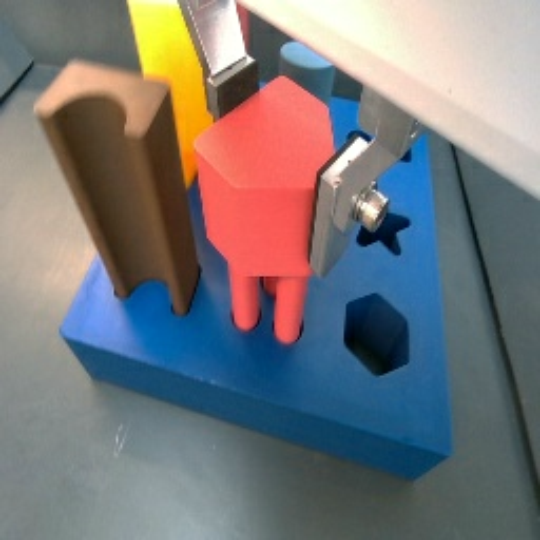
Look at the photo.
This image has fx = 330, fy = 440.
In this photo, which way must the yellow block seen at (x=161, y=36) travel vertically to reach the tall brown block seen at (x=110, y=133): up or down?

down

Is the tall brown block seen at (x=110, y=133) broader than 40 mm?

Yep.

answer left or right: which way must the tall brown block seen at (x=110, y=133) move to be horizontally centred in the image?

right

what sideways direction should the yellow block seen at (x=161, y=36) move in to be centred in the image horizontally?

right

